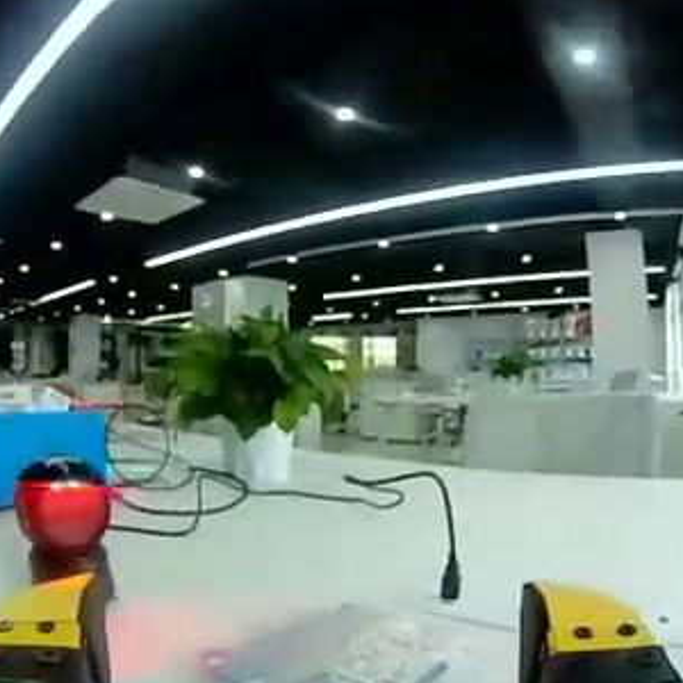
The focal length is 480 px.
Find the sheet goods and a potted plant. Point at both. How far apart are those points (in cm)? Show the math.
Sheet goods: at (324, 663), depth ≈ 28.9 cm
Potted plant: at (247, 383), depth ≈ 83.0 cm
Offset in the image plane ≈ 22.1 cm
Depth offset = 83.0 - 28.9 = 54.1 cm
Distance = sqrt(offset in the image plane^2 + depth offset^2) = sqrt(22.1^2 + 54.1^2) = 58.4 cm
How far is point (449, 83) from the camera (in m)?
2.688
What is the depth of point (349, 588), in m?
0.437
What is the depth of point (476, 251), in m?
5.341
